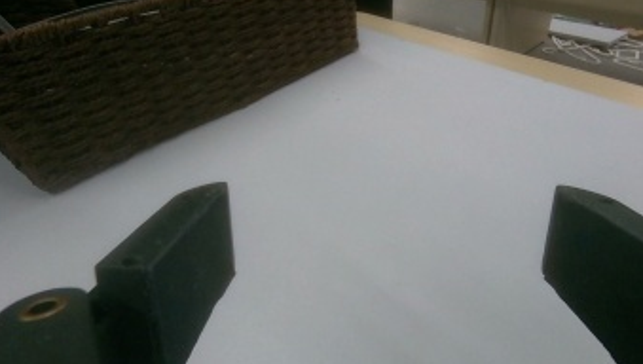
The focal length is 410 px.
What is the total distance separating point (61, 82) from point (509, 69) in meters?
0.454

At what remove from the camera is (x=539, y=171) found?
0.310m

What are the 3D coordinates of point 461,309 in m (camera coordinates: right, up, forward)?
(0.080, -0.072, 0.228)

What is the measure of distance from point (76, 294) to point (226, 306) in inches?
7.54

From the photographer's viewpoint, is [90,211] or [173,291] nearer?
[173,291]

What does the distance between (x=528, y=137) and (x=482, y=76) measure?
121mm

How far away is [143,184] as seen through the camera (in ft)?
1.150

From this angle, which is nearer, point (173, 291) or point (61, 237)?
point (173, 291)

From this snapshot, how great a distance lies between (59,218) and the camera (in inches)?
12.90

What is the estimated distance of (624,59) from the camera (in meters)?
1.808

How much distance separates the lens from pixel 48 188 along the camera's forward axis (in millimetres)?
347

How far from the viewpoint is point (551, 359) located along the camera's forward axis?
0.200 metres

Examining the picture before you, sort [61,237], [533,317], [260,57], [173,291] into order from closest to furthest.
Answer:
[173,291], [533,317], [61,237], [260,57]

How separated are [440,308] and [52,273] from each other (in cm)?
25.1

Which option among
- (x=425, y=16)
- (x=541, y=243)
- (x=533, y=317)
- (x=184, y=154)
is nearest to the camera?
(x=533, y=317)

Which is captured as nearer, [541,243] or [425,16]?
[541,243]

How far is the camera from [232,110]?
1.404ft

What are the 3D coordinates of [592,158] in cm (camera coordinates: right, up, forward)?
(21.8, 1.9, 31.4)

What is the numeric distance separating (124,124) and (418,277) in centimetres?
27.6

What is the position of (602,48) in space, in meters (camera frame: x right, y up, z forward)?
(1.387, 0.661, 1.922)

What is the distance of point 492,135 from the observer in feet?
1.159

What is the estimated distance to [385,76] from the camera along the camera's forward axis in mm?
459

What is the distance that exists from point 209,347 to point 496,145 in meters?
0.267
